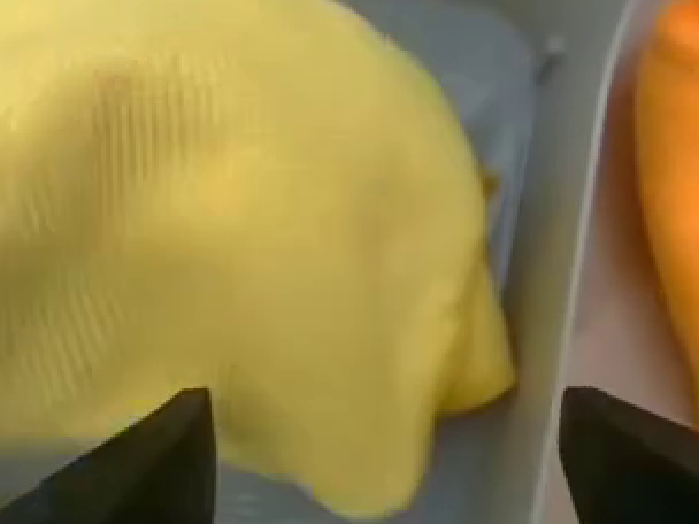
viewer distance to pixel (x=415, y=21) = 223mm.
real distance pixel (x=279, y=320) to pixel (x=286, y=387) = 14mm.
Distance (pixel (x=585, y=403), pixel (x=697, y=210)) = 107mm.
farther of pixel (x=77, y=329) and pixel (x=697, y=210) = Pixel (x=697, y=210).
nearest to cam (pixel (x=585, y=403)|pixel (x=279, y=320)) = Pixel (x=585, y=403).
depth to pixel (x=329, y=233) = 135mm.
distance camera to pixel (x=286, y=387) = 141mm.
